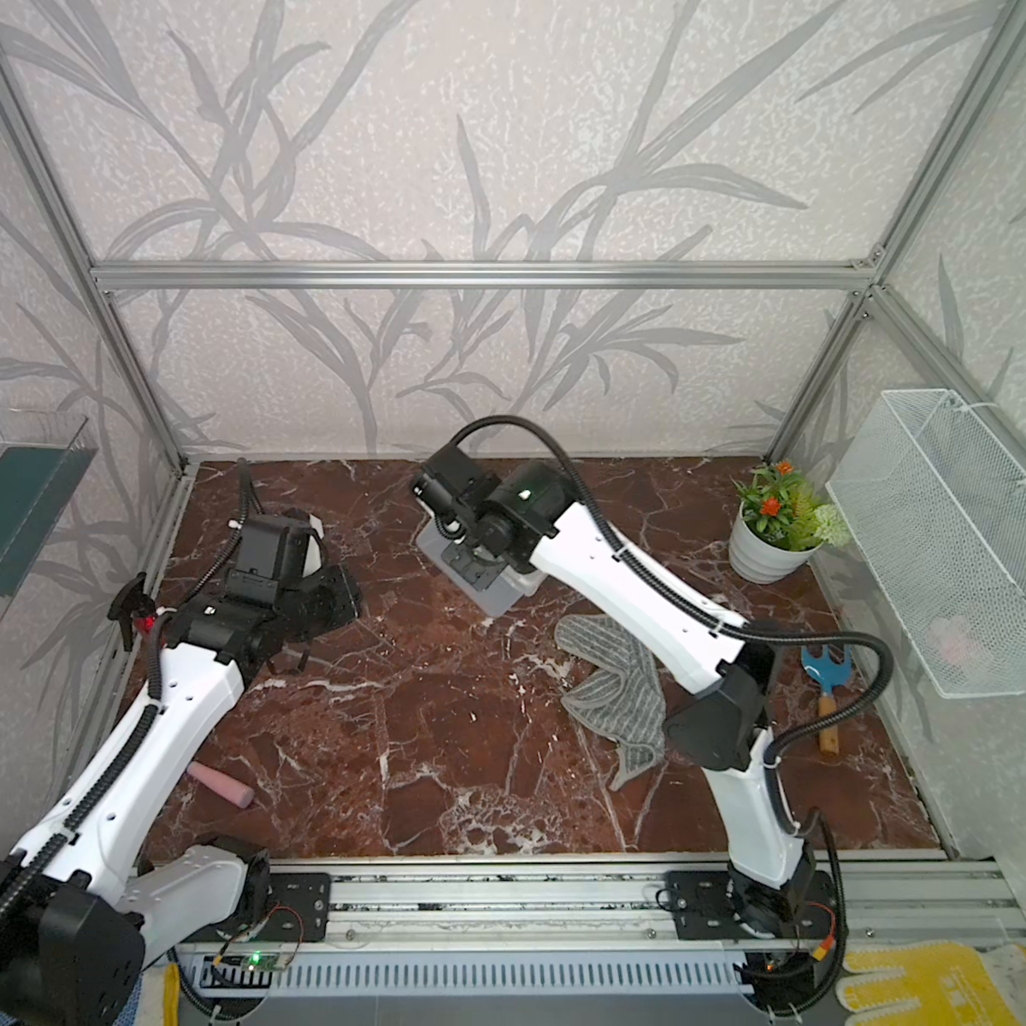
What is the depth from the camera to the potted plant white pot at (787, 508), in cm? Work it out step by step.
Opposite edges: (751, 469), (823, 547)
Real size ≈ 15.6 cm
Apparent size = √((823 - 751)² + (547 - 469)²) = 106 px
Focal length ≈ 630 px
Depth = focal length × real size / apparent size = 630 × 15.6 / 106 = 92.7 cm
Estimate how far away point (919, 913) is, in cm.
75.9
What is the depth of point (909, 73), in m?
0.777
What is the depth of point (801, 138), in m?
0.839
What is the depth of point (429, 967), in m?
0.715
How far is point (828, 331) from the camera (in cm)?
105.4
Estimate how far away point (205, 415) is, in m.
1.188
